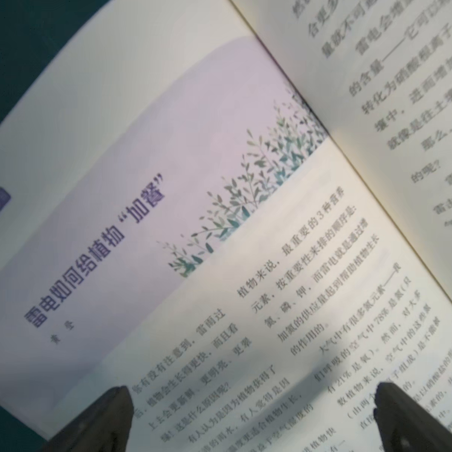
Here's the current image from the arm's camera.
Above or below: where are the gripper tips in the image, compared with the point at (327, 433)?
above
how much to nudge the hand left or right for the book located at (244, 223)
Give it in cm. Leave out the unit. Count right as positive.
-0.4
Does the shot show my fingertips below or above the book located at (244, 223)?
below
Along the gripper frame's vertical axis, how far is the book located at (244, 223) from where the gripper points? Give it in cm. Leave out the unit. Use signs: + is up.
4.6
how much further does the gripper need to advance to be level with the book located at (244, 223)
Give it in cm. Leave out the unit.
3.0
